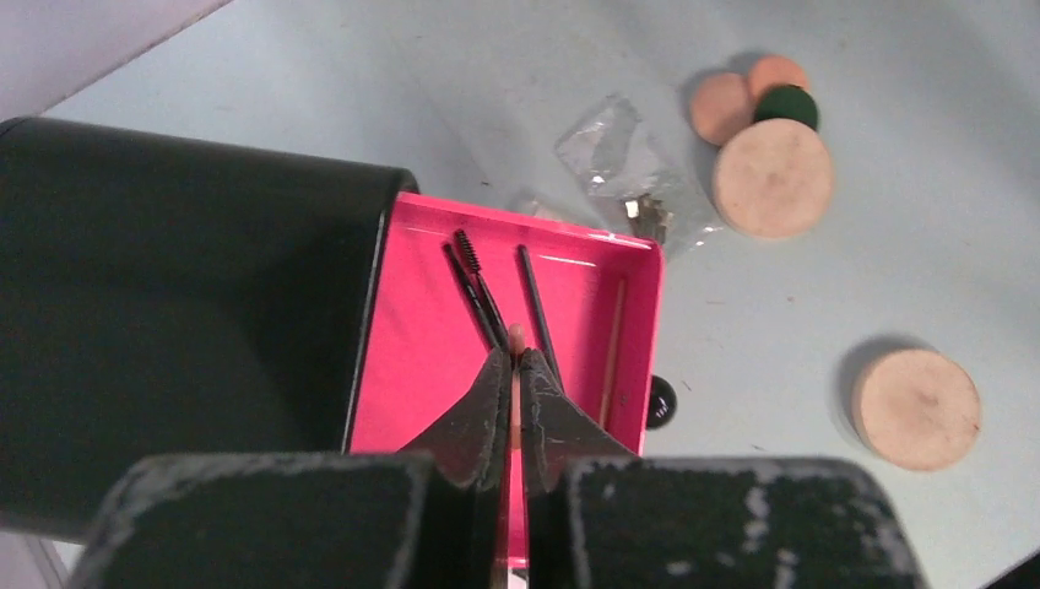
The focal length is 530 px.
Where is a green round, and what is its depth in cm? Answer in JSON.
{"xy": [785, 103], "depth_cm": 39.5}
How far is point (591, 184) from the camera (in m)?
0.41
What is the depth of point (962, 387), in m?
0.38
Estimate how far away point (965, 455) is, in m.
0.39
